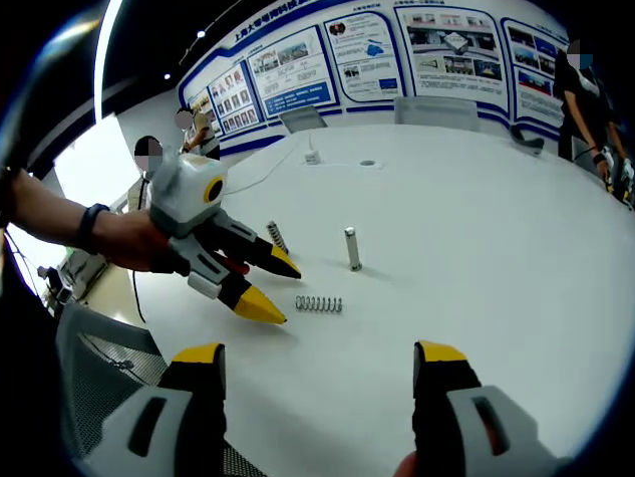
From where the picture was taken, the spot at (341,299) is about 9.0 in away.
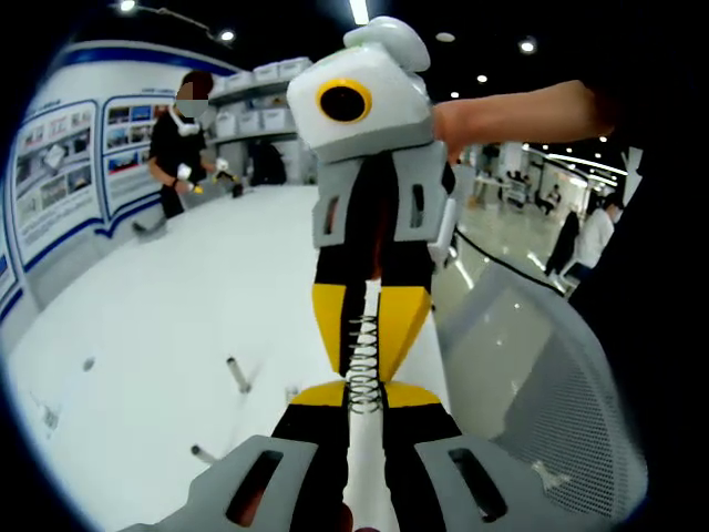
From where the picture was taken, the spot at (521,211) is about 182.0 in away.
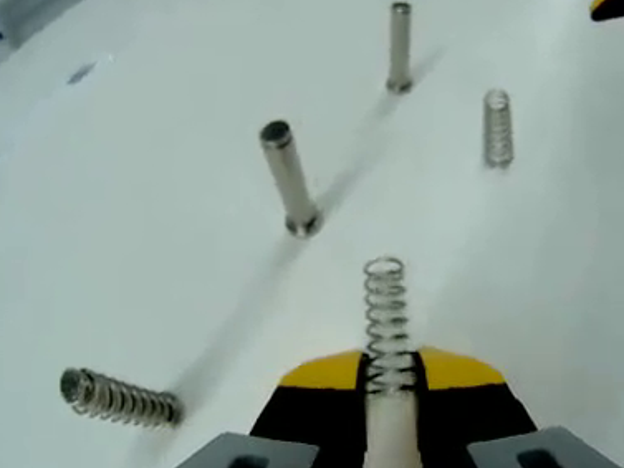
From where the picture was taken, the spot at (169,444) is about 4.8 in away.
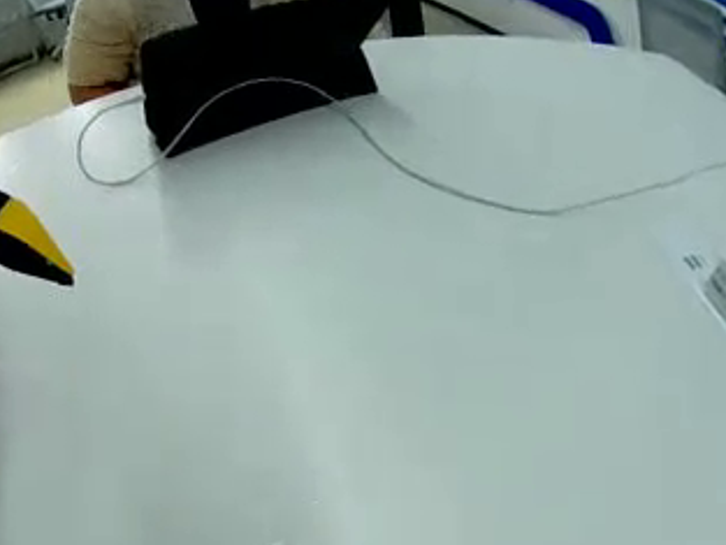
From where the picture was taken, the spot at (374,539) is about 7.4 in away.
